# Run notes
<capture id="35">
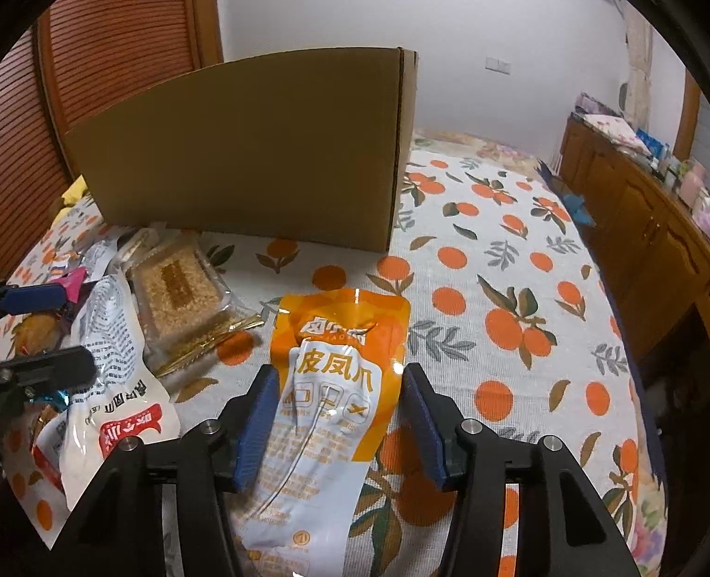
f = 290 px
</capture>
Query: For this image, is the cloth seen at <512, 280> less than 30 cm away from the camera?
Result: Yep.
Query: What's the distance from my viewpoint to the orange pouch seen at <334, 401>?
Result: Approximately 9.9 cm.
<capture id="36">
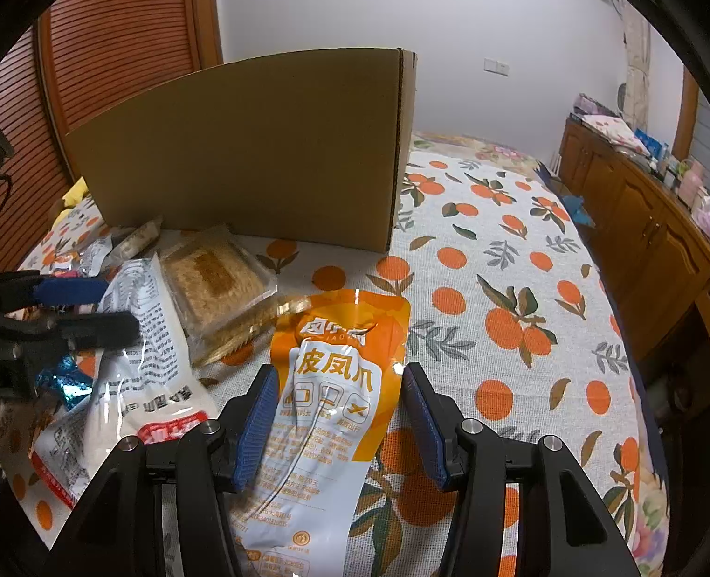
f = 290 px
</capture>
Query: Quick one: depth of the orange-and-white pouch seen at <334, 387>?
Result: Approximately 10.2 cm.
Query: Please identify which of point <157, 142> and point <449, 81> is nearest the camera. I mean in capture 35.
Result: Point <157, 142>.
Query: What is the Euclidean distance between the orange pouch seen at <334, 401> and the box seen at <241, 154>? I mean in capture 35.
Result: Approximately 14.0 cm.
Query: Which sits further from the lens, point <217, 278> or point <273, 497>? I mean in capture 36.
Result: Point <217, 278>.
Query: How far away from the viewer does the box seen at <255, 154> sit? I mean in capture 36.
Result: Approximately 14.4 cm.
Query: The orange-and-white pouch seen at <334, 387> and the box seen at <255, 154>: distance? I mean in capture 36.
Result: Approximately 13.0 cm.
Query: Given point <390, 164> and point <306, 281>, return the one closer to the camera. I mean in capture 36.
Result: Point <390, 164>.
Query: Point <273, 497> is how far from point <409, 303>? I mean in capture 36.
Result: Approximately 10.8 cm.
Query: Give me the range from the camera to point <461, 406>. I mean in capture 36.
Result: Approximately 11.5 cm.
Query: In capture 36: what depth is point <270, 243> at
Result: Approximately 19.1 cm.
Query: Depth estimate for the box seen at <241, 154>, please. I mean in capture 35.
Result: Approximately 14.4 cm.
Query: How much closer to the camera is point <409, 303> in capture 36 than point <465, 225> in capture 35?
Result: 6.4 cm.
